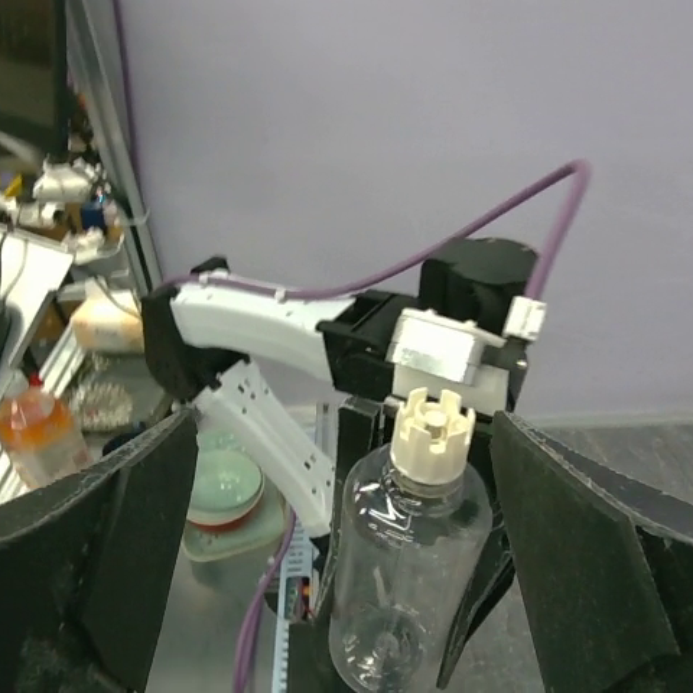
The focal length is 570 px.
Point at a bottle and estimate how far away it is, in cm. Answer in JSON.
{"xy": [416, 511], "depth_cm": 22.9}
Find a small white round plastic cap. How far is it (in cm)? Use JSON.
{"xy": [432, 433], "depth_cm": 22.5}
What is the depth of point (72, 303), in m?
1.12
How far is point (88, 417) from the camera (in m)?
0.90
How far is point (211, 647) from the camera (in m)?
0.63
